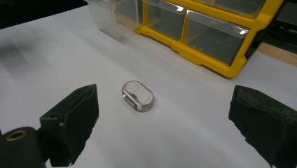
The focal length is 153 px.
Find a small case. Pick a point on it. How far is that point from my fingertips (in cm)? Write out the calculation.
Where the fingertips would meet: at (160, 92), depth ≈ 11.2 cm
Small case: at (137, 96), depth ≈ 26.0 cm
Forward = object depth − fingertip depth = 26.0 − 11.2 = 14.8 cm
Right of the fingertips ≈ -2.7 cm
Down from the fingertips ≈ 1.5 cm
Distance = √(forward² + right² + down²) = √(14.8² + (-2.7)² + 1.5²) = 15.1 cm
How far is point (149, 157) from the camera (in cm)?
20.9
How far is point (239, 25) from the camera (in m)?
0.247
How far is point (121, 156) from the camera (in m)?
0.210
